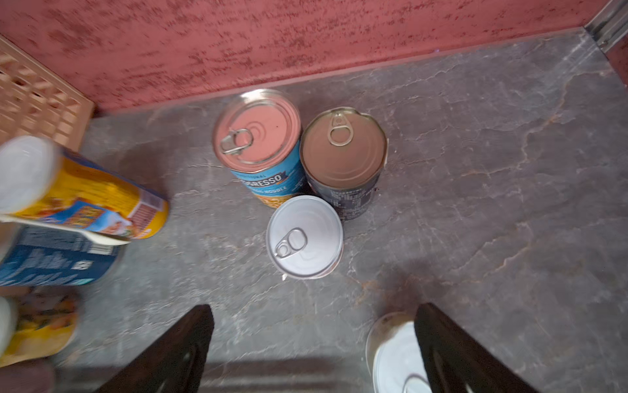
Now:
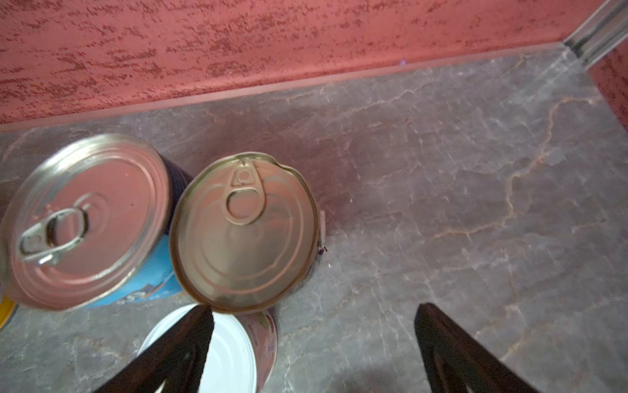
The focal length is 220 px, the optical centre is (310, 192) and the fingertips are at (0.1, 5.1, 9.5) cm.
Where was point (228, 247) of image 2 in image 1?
[331, 157]
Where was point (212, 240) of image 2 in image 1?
[321, 153]
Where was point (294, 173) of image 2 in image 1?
[370, 118]
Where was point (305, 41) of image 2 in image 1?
[360, 36]
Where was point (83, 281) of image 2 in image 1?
[253, 162]
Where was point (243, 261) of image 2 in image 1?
[340, 164]
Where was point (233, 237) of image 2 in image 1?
[334, 152]
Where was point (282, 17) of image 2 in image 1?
[345, 19]
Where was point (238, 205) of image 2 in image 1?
[336, 135]
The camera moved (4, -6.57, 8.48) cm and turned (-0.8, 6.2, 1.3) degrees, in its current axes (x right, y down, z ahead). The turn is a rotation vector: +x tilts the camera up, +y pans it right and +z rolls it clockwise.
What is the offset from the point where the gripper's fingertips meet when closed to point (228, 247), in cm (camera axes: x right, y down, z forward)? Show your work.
In image 1: (331, 157)
Lens distortion: small, but non-square pixels can throw off triangulation
Depth ≈ 10.7 cm
Right of the camera ≈ -4.0 cm
Down from the camera ≈ 2.5 cm
Offset = (right, down, depth) - fingertips = (-4.0, 2.5, 10.7) - (0.1, 5.1, 9.5) = (-4.1, -2.6, 1.2) cm
Is that point where the fingertips would close? no
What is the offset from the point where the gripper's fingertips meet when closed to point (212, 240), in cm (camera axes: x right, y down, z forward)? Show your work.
In image 1: (321, 153)
Lens distortion: small, but non-square pixels can throw off triangulation
Depth ≈ 10.8 cm
Right of the camera ≈ -4.8 cm
Down from the camera ≈ 2.2 cm
Offset = (right, down, depth) - fingertips = (-4.8, 2.2, 10.8) - (0.1, 5.1, 9.5) = (-4.9, -2.9, 1.3) cm
Is that point where the fingertips would close? no
